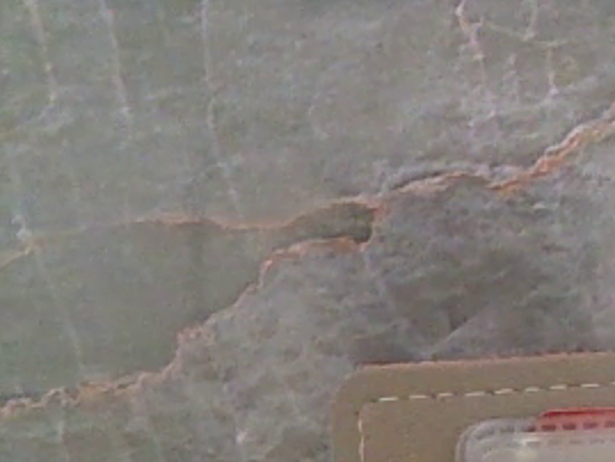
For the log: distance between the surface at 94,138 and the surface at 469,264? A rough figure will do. 4 cm.
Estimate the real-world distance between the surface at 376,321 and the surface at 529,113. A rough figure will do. 3 cm.
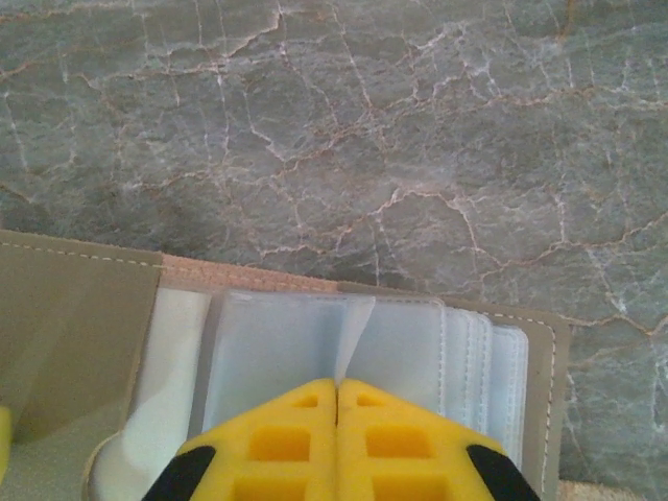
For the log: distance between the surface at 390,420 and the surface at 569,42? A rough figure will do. 11 cm.
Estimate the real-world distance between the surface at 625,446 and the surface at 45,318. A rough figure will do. 15 cm.
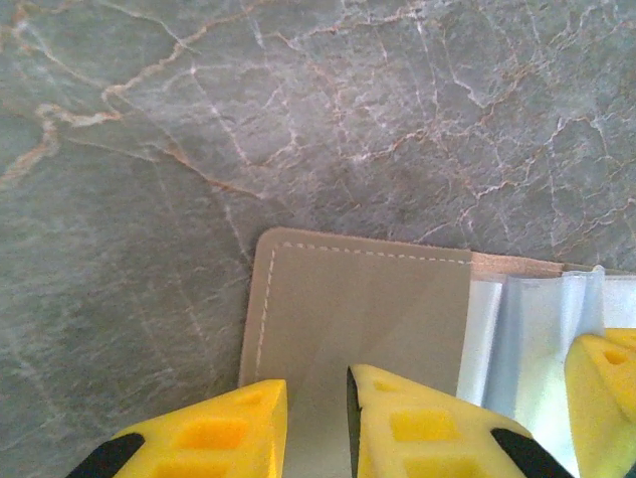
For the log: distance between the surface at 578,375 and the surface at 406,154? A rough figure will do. 8 cm.
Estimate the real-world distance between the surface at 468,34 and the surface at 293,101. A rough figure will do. 5 cm.
